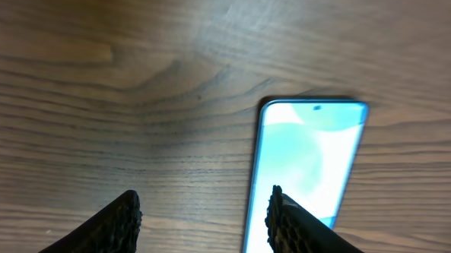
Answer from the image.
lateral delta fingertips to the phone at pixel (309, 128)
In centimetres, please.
right: 7.0 centimetres
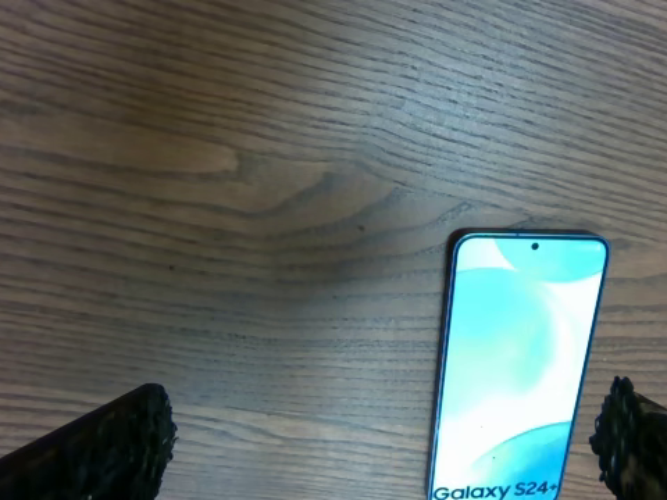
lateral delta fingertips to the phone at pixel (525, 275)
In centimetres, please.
right: 6.1 centimetres
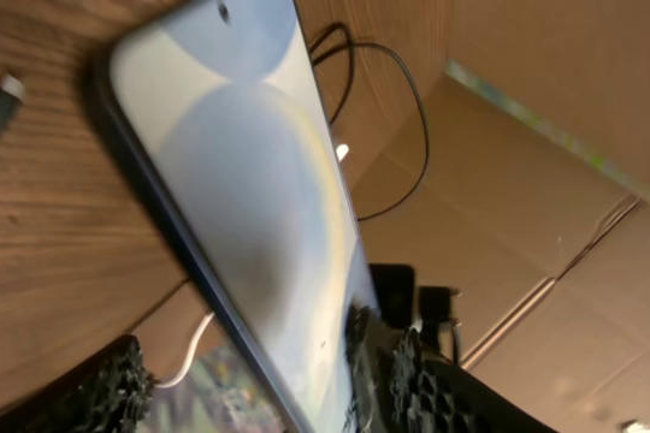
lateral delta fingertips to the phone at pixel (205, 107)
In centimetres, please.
left: 1.3 centimetres
